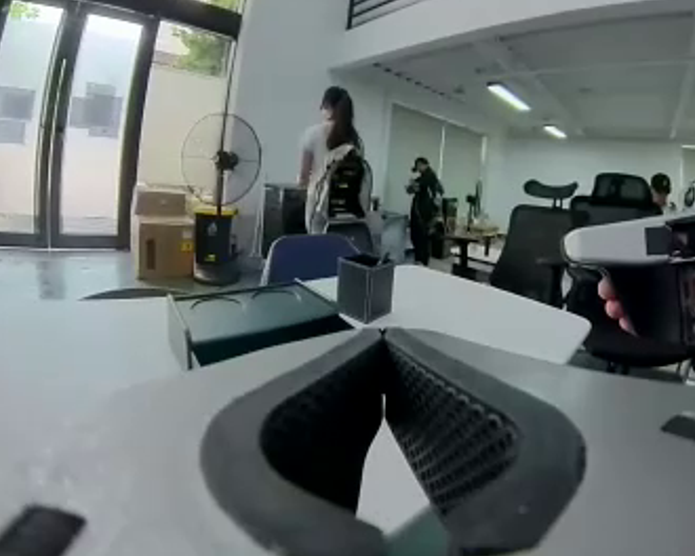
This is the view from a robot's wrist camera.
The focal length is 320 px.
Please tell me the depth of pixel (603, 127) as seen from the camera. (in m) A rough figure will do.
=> 4.4 m.
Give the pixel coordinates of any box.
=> (257, 321)
